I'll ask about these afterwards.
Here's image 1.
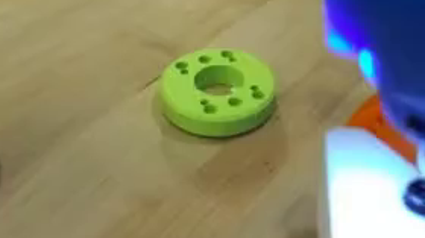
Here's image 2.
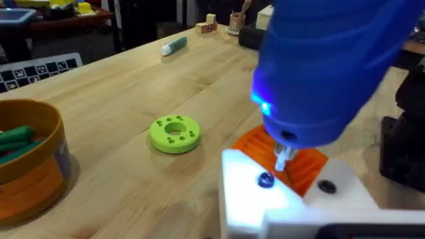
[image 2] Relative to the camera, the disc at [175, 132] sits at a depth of 43.6 cm.
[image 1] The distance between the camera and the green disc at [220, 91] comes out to 43.9 cm.
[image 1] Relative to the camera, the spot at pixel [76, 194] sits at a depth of 37.4 cm.
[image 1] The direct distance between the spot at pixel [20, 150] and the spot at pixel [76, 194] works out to 6.0 cm.
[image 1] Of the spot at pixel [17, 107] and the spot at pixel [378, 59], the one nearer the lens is the spot at pixel [378, 59].
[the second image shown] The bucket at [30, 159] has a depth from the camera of 24.9 cm.
